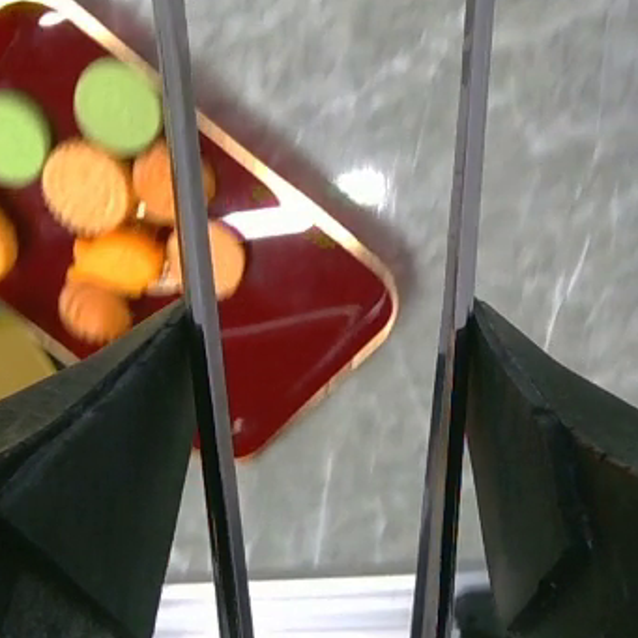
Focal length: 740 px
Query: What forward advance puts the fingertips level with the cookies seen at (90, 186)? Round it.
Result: ~16 cm
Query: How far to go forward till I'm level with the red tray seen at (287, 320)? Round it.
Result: ~13 cm
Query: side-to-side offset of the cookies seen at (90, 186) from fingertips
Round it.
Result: Left 13 cm
